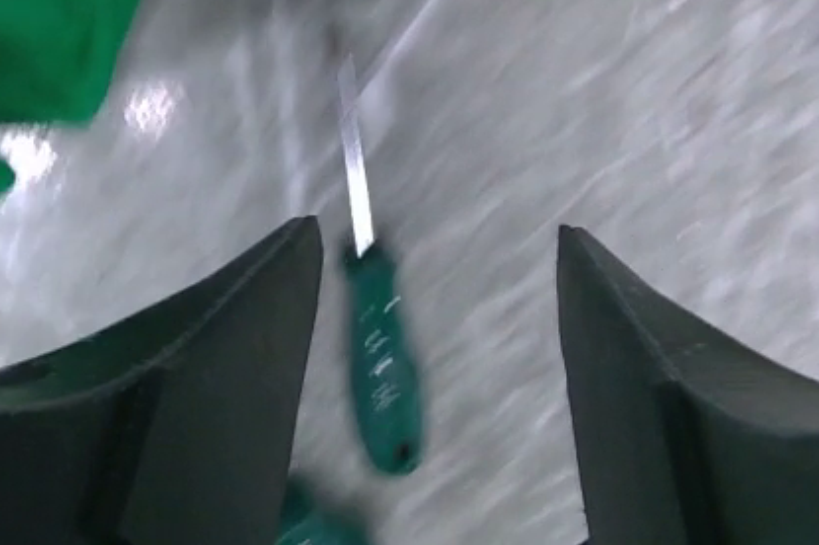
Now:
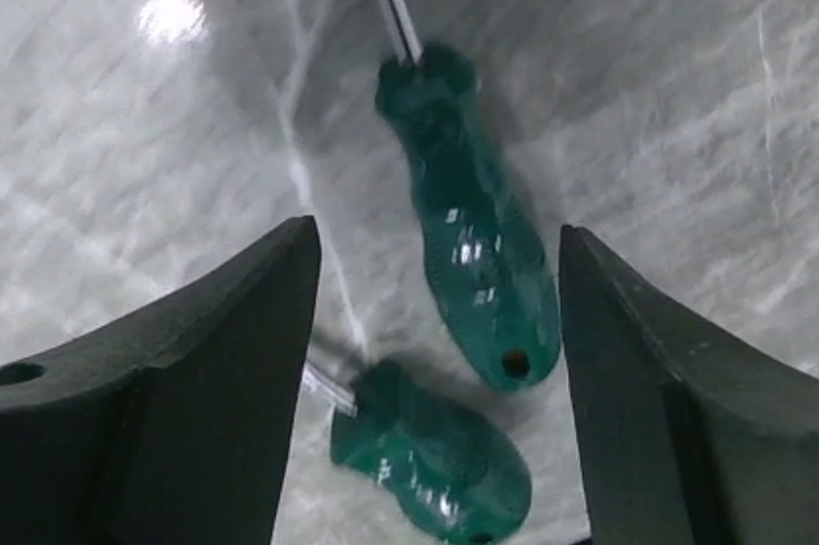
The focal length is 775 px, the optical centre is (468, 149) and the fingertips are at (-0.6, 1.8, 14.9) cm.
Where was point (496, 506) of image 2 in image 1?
out of view
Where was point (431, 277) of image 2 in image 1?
[354, 387]
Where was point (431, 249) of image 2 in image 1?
[356, 367]
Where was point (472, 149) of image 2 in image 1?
[390, 298]
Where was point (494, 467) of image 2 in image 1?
out of view
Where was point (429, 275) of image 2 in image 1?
[353, 386]
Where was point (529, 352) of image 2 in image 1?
[410, 446]
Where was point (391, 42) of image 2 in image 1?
[348, 235]
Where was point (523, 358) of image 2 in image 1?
[407, 449]
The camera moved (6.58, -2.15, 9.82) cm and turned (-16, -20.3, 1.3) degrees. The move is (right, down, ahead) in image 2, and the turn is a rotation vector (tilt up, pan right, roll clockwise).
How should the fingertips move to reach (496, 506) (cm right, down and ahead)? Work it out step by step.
In image 1: out of view, so can't triangulate
Depth ≈ 20.5 cm
Right of the camera = (x - centre x) · depth / focal length = (496 - 468) · 20.5 / 775 = 0.7 cm
Down from the camera = (y - centre y) · depth / focal length = (506 - 149) · 20.5 / 775 = 9.4 cm
Offset = (right, down, depth) - fingertips = (0.7, 9.4, 20.5) - (-0.6, 1.8, 14.9) = (1.3, 7.6, 5.6) cm
If I closed now, would that point be between the fingertips? no
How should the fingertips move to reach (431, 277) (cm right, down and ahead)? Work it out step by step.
In image 1: (354, 387)
Lens distortion: small
Without the rotation = (354, 387) rotated by (16, 20.3, -1.3) degrees = (635, 162)
Parallax in x = 635 - 431 = 204 px
Pixels from centre = 635 - 468 = 167 px
Depth = (focal length · move right - pixels from centre · move ahead) / parallax = (775 · 6.58 - 167 · 9.82) / 204 = (5099.5 - 1639.94) / 204 = 3459.56 / 204 = 17.0 cm
Right of the camera = (x - centre x) · depth / focal length = (431 - 468) · 17.0 / 775 = -0.8 cm
Down from the camera = (y - centre y) · depth / focal length = (277 - 149) · 17.0 / 775 = 2.8 cm
Offset = (right, down, depth) - fingertips = (-0.8, 2.8, 17.0) - (-0.6, 1.8, 14.9) = (-0.2, 1.0, 2.1) cm
If I closed now, would that point be between the fingertips? no
